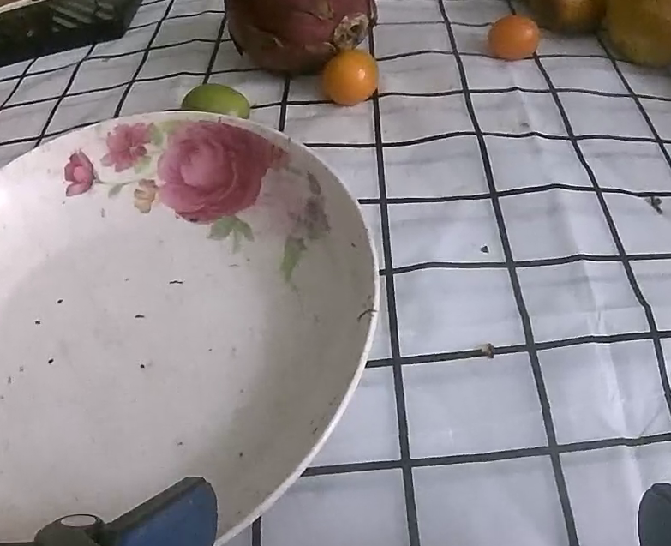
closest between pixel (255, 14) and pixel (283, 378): Pixel (283, 378).
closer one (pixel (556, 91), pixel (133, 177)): Pixel (133, 177).
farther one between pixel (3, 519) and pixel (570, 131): Pixel (570, 131).
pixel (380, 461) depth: 19 cm.
